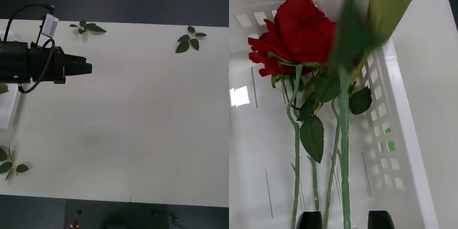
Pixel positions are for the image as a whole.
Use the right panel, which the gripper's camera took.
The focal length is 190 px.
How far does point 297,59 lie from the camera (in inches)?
8.79

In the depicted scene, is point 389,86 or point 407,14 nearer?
point 389,86

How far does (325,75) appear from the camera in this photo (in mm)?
238

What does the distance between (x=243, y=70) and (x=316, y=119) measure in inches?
7.15

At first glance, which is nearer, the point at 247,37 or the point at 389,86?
the point at 389,86

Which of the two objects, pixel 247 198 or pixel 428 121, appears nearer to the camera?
pixel 247 198

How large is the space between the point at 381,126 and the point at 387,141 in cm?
2.4

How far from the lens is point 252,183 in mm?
288

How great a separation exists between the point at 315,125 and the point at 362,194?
0.145 metres

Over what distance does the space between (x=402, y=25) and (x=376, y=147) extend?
23.6 centimetres

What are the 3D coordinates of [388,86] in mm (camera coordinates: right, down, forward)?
(54, -34, 229)

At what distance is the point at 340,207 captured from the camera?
11.37 inches

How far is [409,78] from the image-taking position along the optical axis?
1.123ft

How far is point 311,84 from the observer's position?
1.056ft

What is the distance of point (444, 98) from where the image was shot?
340 millimetres

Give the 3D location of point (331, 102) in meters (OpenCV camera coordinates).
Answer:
(-0.020, -0.020, 0.319)

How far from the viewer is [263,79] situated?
1.055ft
